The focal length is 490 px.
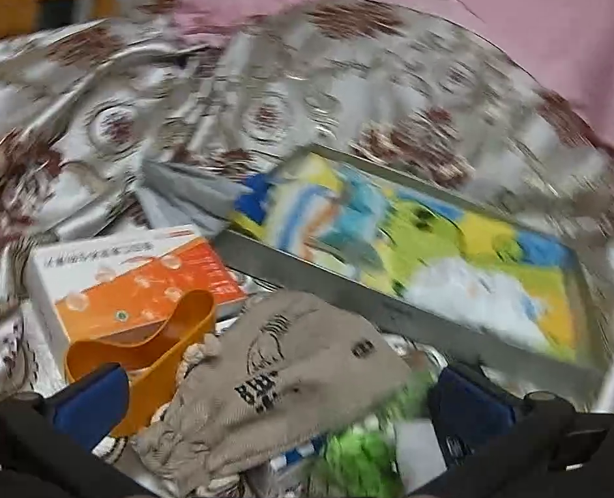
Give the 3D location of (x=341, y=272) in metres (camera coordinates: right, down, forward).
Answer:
(0.027, 0.019, 0.388)

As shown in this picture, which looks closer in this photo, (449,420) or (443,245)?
(449,420)

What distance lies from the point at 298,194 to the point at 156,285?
0.17 m

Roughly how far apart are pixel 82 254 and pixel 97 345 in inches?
2.98

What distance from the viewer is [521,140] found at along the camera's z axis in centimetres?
61.3

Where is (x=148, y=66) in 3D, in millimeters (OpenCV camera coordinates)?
(-196, -229, 552)

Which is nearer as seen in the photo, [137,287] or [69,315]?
[69,315]

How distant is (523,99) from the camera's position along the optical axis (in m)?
0.64

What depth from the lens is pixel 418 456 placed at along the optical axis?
0.20 m

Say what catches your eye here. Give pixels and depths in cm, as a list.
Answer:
- beige drawstring pouch (285,385): 22.9 cm
- shallow grey tray (409,314): 35.8 cm
- green packet (363,457): 22.9 cm

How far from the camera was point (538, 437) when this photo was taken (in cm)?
7.5

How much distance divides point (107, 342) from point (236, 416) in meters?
0.09

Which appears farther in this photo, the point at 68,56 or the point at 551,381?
the point at 68,56

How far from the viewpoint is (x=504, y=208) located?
60.6 cm

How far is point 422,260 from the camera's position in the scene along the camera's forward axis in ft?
1.58

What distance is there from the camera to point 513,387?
0.34 metres

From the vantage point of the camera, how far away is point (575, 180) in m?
0.60

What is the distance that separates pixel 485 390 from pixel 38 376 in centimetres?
24.9
